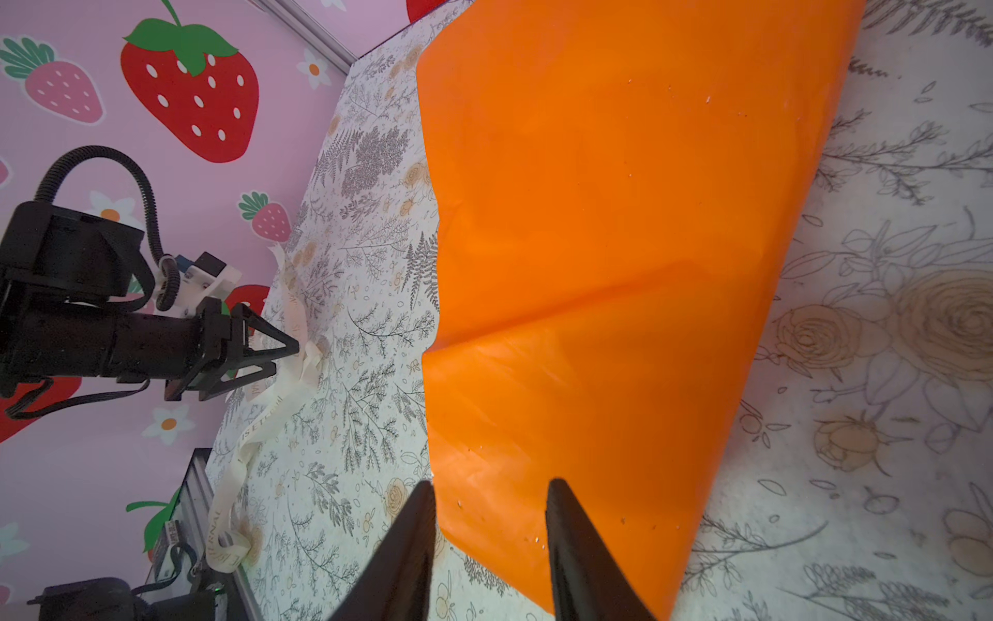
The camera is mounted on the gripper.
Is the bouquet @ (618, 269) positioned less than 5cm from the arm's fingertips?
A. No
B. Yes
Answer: A
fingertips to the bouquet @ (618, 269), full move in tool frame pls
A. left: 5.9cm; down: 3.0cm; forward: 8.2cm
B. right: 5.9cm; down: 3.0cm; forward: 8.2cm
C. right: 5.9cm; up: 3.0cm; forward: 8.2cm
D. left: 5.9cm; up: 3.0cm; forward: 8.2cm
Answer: C
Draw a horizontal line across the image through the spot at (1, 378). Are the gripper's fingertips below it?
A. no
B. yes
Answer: B
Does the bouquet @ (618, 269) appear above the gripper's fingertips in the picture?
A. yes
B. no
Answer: A
